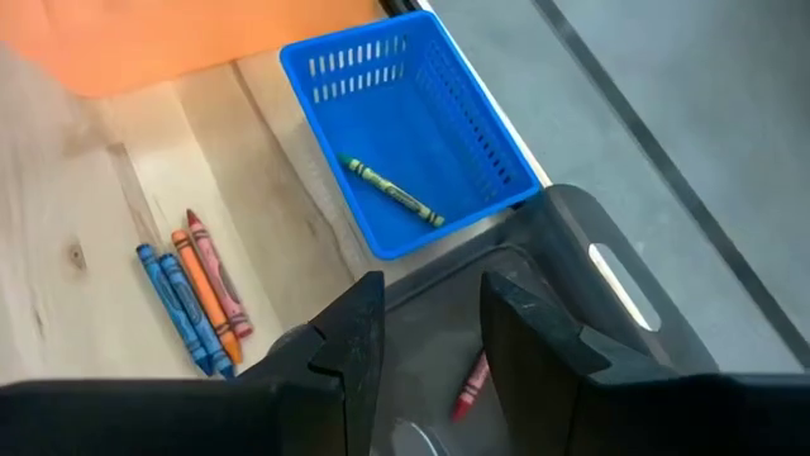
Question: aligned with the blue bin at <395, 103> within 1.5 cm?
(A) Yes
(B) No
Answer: B

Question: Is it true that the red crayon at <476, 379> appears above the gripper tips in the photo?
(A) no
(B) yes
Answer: A

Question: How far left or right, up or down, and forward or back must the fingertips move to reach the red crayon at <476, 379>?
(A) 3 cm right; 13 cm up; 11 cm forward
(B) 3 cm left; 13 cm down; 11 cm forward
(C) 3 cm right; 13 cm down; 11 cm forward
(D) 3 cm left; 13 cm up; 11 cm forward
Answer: C

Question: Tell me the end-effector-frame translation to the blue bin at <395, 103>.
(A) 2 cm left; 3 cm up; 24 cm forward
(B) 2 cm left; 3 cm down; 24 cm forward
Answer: A

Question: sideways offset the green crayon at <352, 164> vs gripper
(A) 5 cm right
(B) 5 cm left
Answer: B

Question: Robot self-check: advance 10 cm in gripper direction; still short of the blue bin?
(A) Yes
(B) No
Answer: A

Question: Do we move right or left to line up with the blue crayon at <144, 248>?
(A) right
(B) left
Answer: B

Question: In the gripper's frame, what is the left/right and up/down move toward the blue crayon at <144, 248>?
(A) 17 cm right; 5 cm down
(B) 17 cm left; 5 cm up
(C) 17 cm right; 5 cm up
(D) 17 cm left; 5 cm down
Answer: D

